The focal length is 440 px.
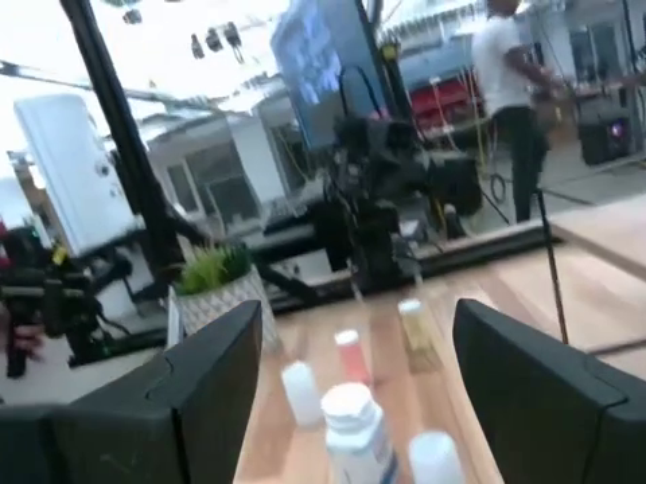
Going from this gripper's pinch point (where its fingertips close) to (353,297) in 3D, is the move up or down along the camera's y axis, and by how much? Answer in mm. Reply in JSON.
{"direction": "down", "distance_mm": 81}

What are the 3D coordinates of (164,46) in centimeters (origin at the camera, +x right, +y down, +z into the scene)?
(-129.3, -160.1, 355.1)

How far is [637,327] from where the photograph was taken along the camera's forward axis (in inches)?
17.33

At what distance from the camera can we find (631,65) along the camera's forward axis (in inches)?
145.95

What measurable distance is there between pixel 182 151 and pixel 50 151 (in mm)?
988

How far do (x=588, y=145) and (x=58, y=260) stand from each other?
4.319 metres

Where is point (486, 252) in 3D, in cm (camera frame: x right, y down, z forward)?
(28.9, 1.8, 77.0)

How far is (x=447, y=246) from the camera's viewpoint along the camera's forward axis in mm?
864

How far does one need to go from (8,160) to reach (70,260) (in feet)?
12.926

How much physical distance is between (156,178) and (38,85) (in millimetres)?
3860

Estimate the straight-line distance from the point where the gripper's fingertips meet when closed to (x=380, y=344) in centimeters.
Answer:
48.4

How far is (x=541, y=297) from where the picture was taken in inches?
22.30

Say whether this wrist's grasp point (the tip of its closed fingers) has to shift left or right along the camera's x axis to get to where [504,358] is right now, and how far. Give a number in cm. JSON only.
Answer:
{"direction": "right", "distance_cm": 2.4}

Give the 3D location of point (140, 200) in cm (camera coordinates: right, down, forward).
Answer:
(-31.5, -7.1, 75.1)

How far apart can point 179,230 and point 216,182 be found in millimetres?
3119

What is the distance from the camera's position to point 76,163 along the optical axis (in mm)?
3485

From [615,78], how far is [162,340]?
4.361 meters

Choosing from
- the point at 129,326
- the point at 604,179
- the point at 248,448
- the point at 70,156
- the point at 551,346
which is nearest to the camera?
the point at 551,346

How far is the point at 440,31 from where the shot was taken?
3317 millimetres

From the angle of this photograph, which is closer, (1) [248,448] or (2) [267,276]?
(1) [248,448]

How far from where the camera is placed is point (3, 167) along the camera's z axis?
3801 millimetres

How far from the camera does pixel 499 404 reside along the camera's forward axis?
0.083 m

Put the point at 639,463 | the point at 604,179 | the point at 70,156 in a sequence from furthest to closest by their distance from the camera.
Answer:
the point at 604,179 > the point at 70,156 > the point at 639,463

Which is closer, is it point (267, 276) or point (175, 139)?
point (267, 276)

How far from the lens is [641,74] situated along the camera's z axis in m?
3.716

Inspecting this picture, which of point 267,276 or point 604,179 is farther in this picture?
point 604,179

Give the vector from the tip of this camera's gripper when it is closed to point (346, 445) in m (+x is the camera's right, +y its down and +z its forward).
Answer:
(0.007, 0.130, 0.208)
